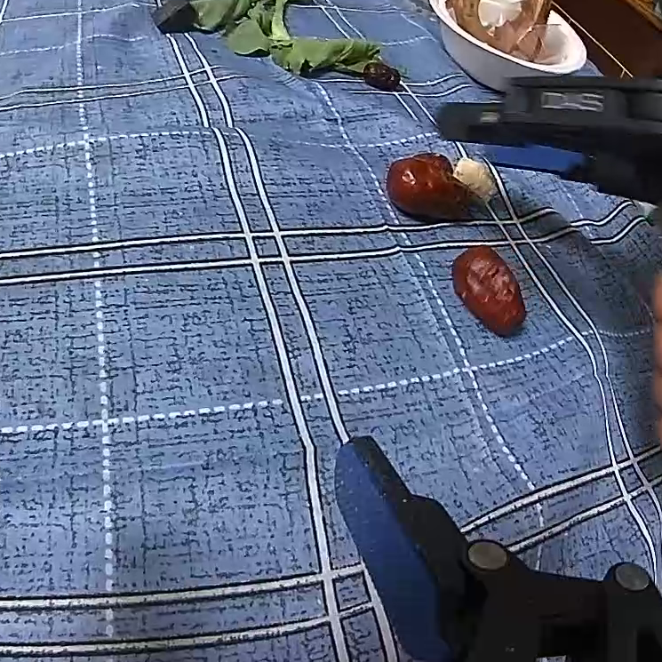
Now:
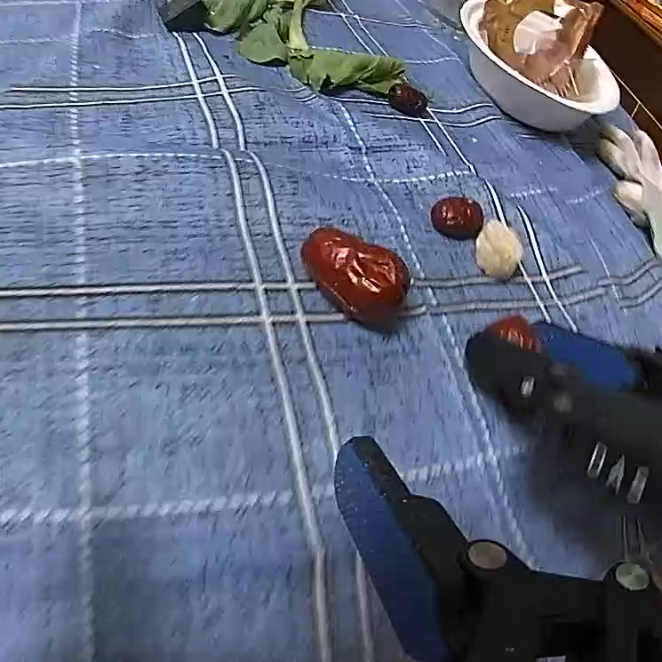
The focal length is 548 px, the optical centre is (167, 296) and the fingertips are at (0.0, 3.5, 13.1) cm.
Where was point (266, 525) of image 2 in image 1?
[261, 424]
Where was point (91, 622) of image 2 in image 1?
[111, 512]
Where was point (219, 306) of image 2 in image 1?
[214, 252]
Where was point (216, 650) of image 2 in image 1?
[222, 533]
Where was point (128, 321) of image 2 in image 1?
[135, 268]
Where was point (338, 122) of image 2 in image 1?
[316, 98]
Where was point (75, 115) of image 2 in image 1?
[83, 109]
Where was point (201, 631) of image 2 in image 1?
[208, 516]
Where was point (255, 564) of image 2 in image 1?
[253, 457]
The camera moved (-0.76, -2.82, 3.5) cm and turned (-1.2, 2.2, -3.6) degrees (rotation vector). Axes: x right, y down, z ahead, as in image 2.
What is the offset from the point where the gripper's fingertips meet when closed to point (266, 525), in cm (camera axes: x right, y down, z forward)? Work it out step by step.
Match in image 1: (261, 424)
Lens distortion: too large to triangulate
Depth by eye ≈ 16.3 cm
Right of the camera ≈ 3.2 cm
Down from the camera ≈ 7.3 cm
Offset = (right, down, depth) − fingertips = (3.2, 7.3, 16.3) − (0.0, 3.5, 13.1) = (3.2, 3.8, 3.2) cm
Is that point where the fingertips would close? no
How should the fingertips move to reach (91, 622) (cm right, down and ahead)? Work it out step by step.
Match in image 1: (111, 512)
Lens distortion: too large to triangulate
Depth by eye ≈ 13.8 cm
Right of the camera ≈ -2.2 cm
Down from the camera ≈ 9.5 cm
Offset = (right, down, depth) − fingertips = (-2.2, 9.5, 13.8) − (0.0, 3.5, 13.1) = (-2.2, 6.0, 0.7) cm
Is that point where the fingertips would close? no
